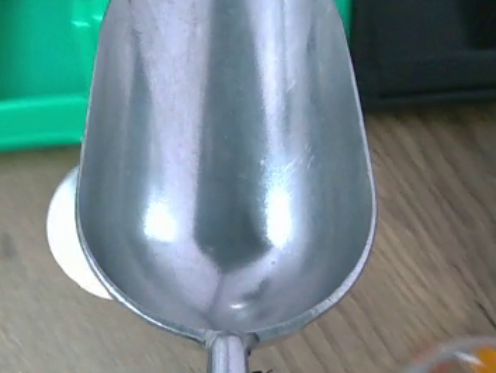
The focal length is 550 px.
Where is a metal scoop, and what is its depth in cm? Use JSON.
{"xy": [228, 211], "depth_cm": 11.5}
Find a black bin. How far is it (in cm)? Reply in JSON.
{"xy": [481, 3], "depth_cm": 32.2}
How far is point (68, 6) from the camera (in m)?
0.356
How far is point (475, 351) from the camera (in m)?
0.282
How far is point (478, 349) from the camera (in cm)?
28.2
